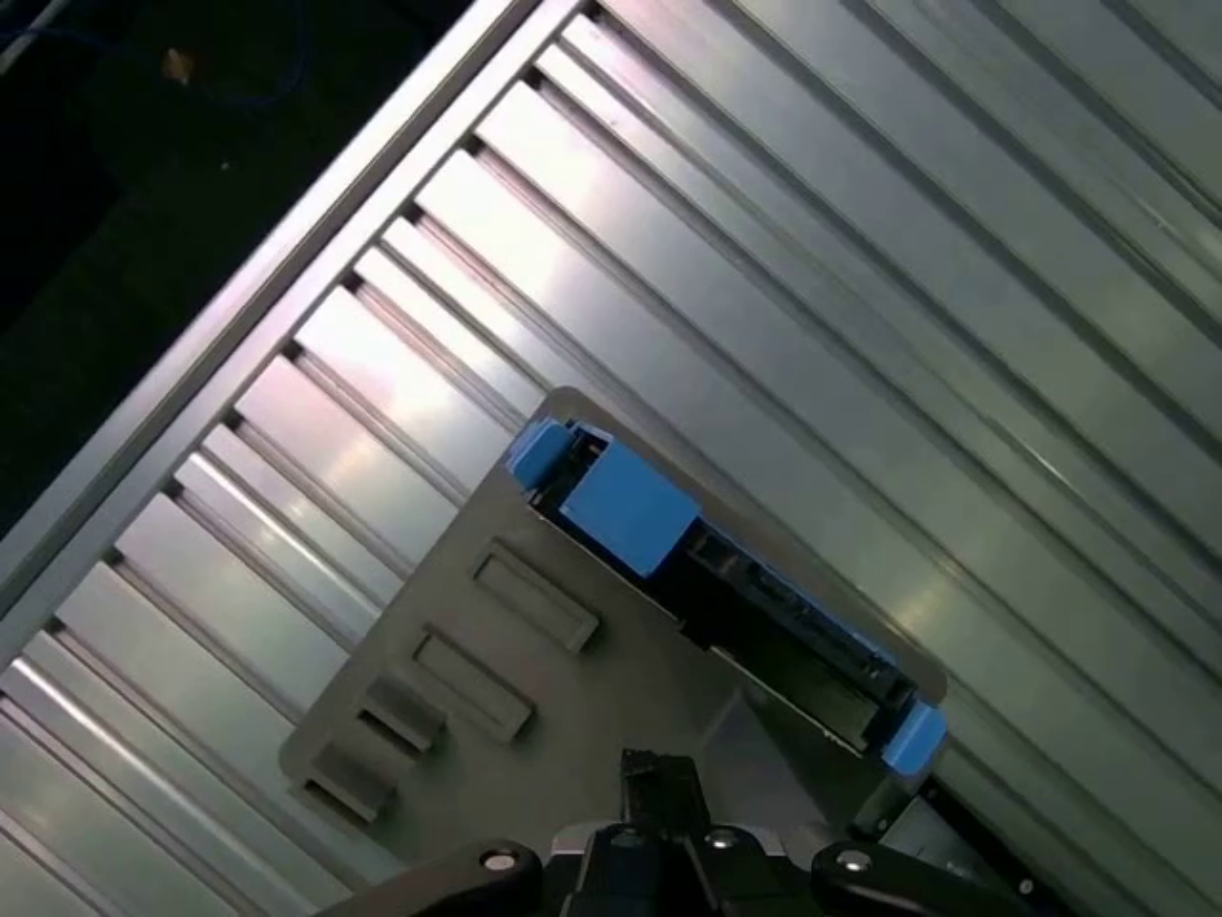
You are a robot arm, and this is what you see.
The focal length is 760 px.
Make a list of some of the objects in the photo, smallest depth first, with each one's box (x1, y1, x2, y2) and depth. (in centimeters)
1. blue and black device: [506, 418, 947, 776], 17.2 cm
2. gray plastic tray: [281, 390, 945, 858], 31.4 cm

